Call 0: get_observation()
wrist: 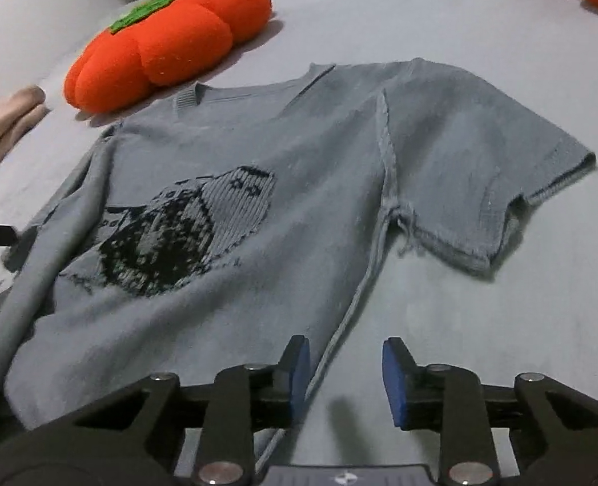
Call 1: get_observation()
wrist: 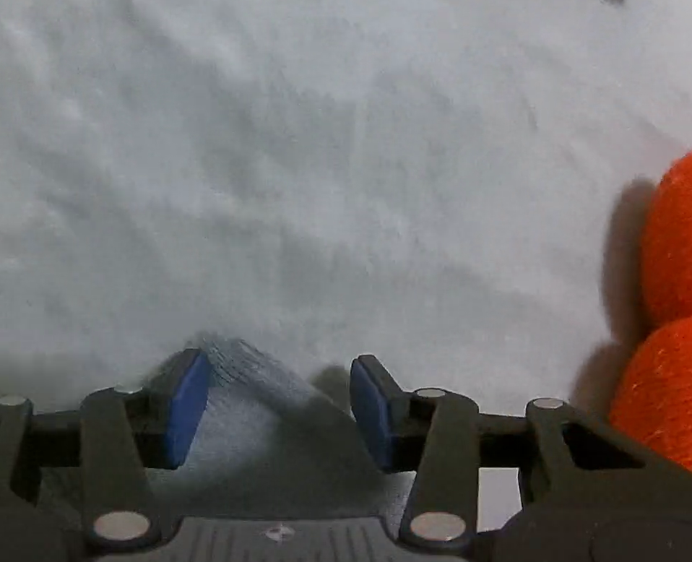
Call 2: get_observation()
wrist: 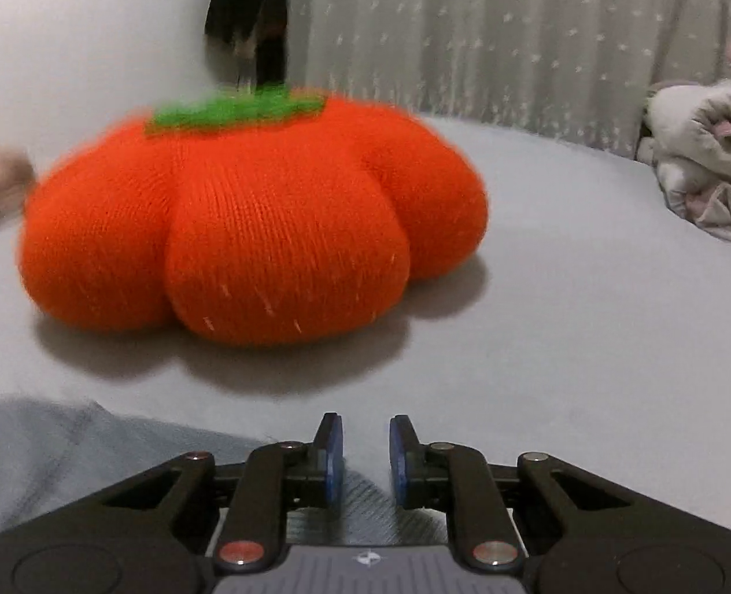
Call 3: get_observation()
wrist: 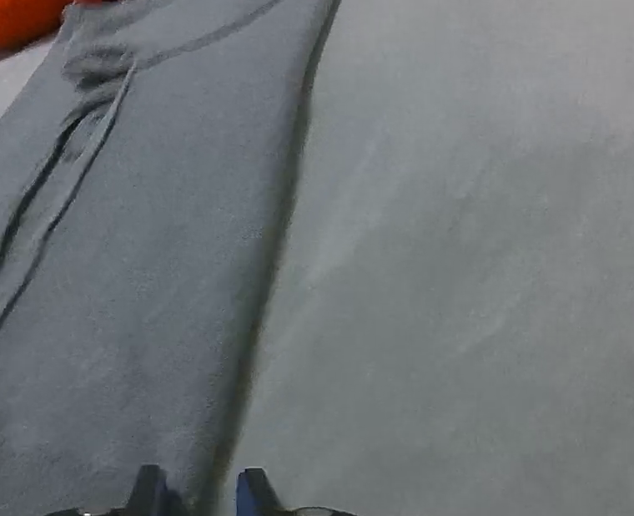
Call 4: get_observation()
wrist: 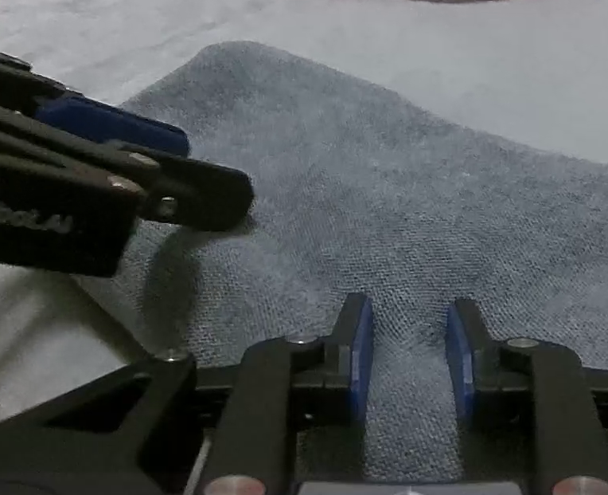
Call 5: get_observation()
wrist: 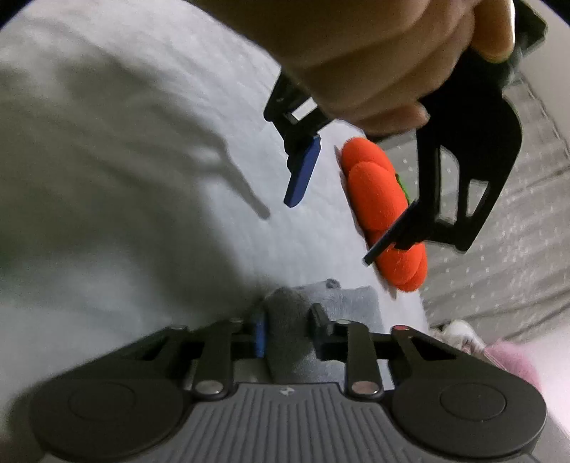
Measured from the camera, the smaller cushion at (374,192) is 18.0 in away.
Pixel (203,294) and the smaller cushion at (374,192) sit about 16.3 in from each other.
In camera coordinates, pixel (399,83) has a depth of 2.4 in.
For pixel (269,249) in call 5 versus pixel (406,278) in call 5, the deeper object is pixel (406,278) in call 5.
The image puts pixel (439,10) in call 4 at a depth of 17.3 in.
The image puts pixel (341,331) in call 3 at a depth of 7.9 in.
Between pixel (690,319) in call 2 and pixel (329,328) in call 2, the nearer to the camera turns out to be pixel (329,328) in call 2.
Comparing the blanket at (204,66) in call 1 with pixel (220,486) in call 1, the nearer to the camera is pixel (220,486) in call 1.
